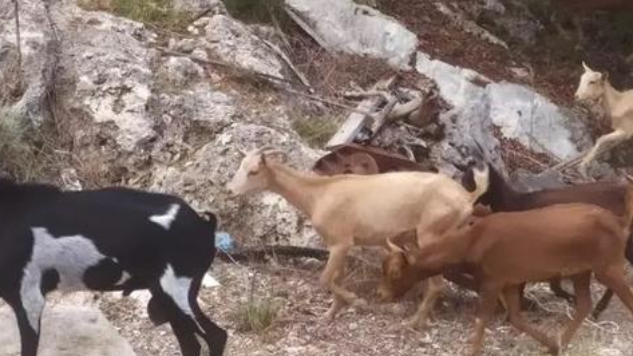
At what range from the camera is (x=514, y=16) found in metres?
12.8

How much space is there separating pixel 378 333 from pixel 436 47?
4.58 meters

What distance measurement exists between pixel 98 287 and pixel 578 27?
795 centimetres

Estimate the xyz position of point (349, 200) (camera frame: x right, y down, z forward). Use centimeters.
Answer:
(20, 13, 761)

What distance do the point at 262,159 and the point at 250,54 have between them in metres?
2.53

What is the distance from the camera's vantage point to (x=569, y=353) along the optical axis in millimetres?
7009

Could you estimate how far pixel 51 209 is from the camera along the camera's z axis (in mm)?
5977

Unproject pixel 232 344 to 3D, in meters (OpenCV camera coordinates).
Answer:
(-0.49, 0.96, 7.22)

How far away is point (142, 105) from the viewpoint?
9287 mm

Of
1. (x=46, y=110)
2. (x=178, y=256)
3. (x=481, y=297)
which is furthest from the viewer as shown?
(x=46, y=110)

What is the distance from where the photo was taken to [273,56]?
10399mm

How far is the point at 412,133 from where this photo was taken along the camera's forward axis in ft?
31.7

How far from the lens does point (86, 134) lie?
9.21 m

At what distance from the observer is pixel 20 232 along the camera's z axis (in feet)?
19.4

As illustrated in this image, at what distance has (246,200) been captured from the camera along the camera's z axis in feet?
29.0

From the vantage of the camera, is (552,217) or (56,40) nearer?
(552,217)

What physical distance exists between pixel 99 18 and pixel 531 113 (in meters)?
3.75

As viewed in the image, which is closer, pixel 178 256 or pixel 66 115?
pixel 178 256

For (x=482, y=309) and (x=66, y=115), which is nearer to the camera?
(x=482, y=309)

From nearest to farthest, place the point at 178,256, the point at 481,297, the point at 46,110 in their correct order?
the point at 178,256, the point at 481,297, the point at 46,110

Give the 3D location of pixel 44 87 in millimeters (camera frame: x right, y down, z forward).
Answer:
(-2016, -671, 9363)

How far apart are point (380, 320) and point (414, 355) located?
554 millimetres

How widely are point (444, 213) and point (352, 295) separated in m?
0.83
